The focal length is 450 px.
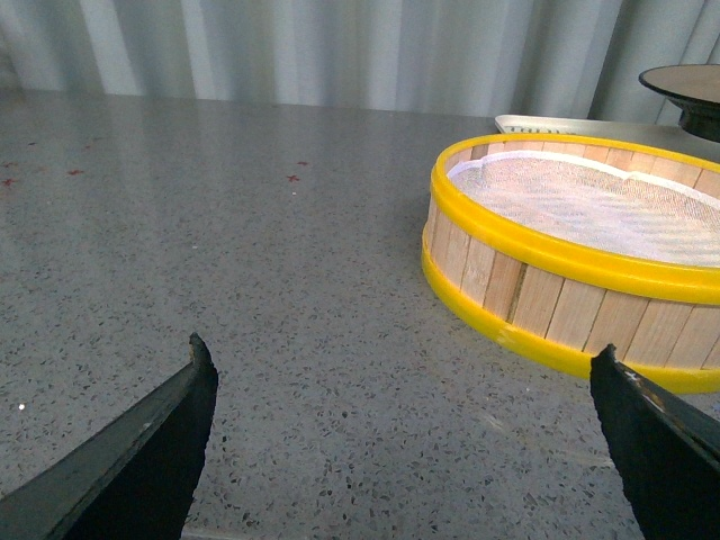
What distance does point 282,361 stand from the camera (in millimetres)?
218

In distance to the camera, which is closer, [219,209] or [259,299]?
[259,299]

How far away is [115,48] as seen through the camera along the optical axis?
27.35 inches

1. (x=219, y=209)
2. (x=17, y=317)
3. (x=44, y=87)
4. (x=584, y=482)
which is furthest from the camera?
(x=44, y=87)

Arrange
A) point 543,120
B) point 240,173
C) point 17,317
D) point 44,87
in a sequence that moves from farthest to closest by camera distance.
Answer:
point 44,87, point 543,120, point 240,173, point 17,317

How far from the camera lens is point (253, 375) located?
0.210 metres

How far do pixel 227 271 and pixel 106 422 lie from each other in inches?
4.84

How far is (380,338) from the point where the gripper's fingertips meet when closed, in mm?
135

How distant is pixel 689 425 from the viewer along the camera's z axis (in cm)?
7.5

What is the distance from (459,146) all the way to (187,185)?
247 millimetres

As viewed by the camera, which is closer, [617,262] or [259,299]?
[617,262]

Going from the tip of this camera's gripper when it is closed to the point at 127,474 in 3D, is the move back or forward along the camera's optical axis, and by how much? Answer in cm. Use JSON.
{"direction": "back", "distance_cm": 3.5}

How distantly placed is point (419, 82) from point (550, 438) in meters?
0.646

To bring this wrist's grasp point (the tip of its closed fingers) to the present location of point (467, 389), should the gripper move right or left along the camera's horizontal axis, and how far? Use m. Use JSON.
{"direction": "right", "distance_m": 0.041}

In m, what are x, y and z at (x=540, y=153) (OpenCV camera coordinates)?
(0.147, -0.101, 0.364)

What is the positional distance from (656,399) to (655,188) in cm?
32.6

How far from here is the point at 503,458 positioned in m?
0.177

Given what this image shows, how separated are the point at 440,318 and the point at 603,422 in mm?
158

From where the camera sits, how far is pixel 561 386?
21.3 cm

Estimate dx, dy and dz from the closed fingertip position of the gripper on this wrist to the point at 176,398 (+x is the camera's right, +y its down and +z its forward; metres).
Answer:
(-0.042, 0.001, -0.021)

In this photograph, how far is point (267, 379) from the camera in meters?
0.207

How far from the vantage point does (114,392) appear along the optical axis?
0.197 m

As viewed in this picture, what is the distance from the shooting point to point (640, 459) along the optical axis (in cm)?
8.4

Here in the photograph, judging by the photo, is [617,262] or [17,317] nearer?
[617,262]

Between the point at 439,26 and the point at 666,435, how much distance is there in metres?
0.723

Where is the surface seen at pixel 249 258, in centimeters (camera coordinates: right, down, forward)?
(-7.4, -1.3, 30.2)

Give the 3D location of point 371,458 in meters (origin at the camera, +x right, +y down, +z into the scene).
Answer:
(0.005, 0.071, 0.174)
